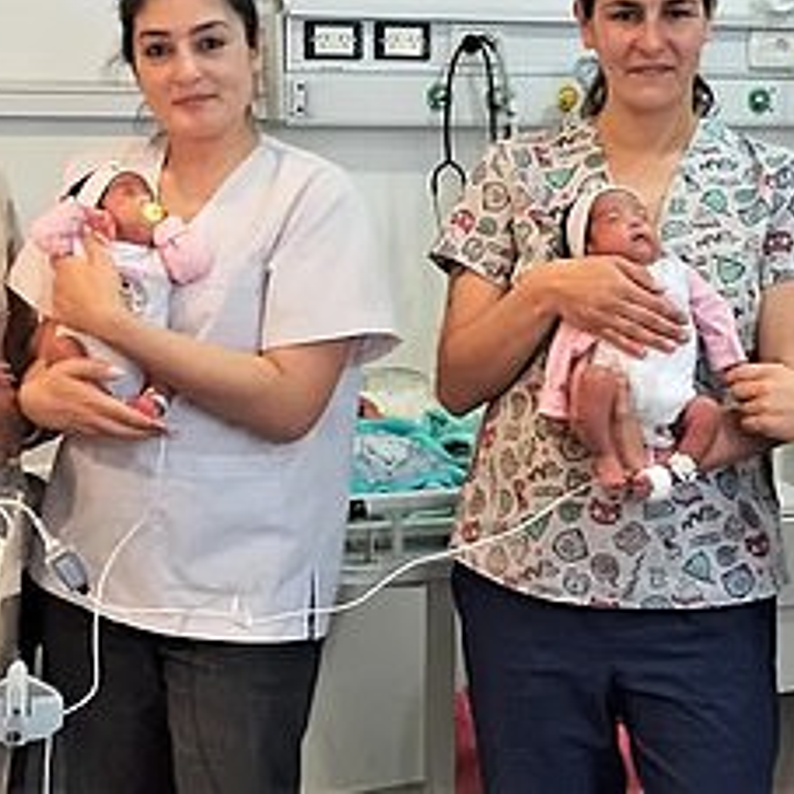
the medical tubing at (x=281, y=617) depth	232 cm.
